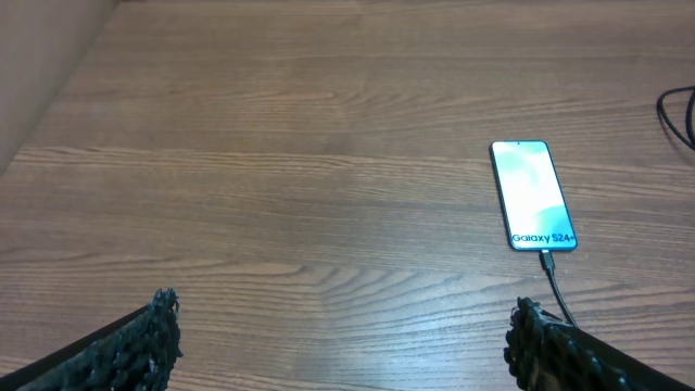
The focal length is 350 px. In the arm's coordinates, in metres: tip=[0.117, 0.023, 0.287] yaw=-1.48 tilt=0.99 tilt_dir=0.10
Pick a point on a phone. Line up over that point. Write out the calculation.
Phone: pixel (534, 206)
Going straight down, the gripper lands at: (353, 381)
Offset right in the image ≈ 0.223 m
Offset up in the image ≈ 0.190 m
Image right, in the arm's axes = (cos(yaw), sin(yaw)) = (cos(-1.48), sin(-1.48)) = (0.091, -0.996)
Image up, in the arm's axes = (-sin(yaw), cos(yaw)) = (0.996, 0.091)
Move = offset right * image right + offset up * image up = 0.223 * (0.091, -0.996) + 0.190 * (0.996, 0.091) = (0.210, -0.205) m
Goal = tip + move = (0.117, 0.023) + (0.210, -0.205) = (0.327, -0.182) m
Length of the move = sqrt(0.210^2 + (-0.205)^2) = 0.293 m
Already lined up (within 0.02 m)? 0.293 >= 0.02, so no
